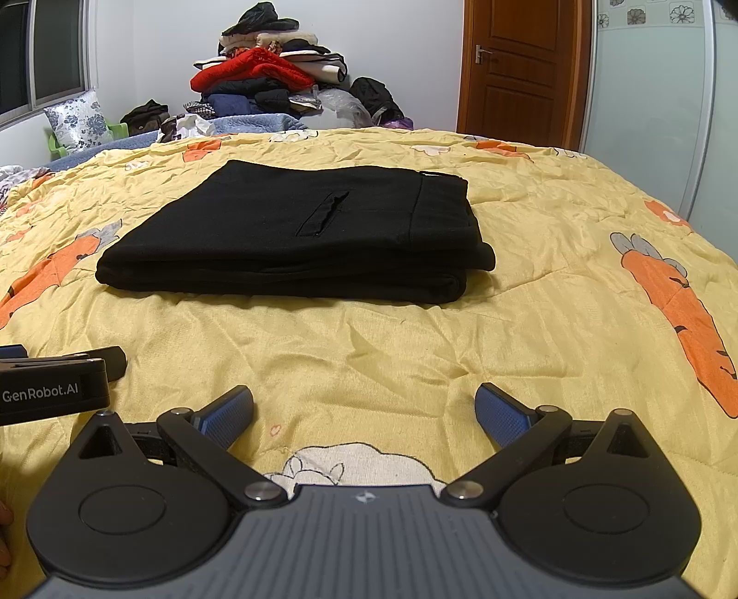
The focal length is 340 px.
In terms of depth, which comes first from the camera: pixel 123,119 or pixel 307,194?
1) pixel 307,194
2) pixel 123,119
1) pixel 307,194
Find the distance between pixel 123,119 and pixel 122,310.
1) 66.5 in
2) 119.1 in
2) 119.1 in
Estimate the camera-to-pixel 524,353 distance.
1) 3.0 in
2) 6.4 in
2) 6.4 in
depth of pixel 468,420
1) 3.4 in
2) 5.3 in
2) 5.3 in
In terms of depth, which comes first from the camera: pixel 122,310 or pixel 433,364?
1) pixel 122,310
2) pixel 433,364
2) pixel 433,364
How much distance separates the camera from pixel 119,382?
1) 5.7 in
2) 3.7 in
1) 5.7 in
